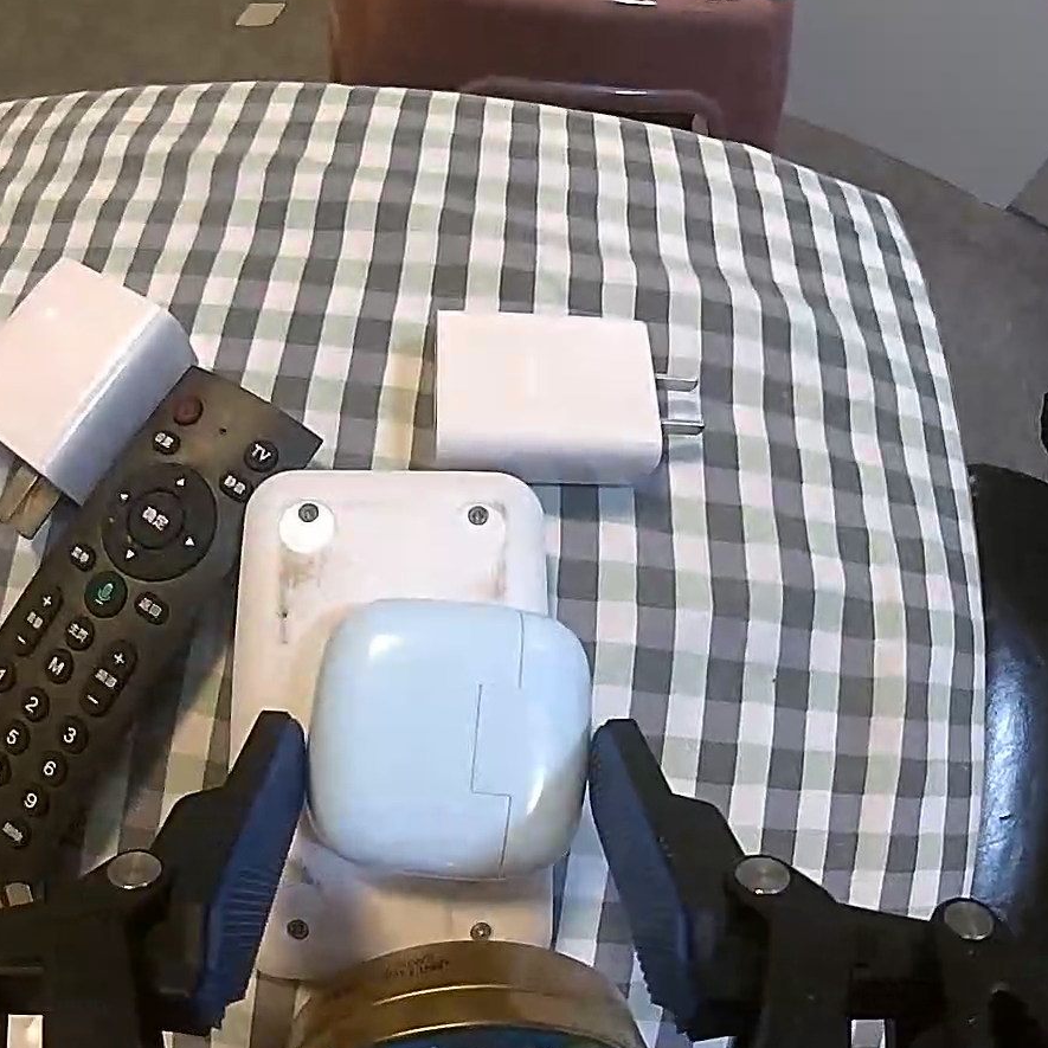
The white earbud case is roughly 5 cm across.
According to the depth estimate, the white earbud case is 12 cm from the camera.
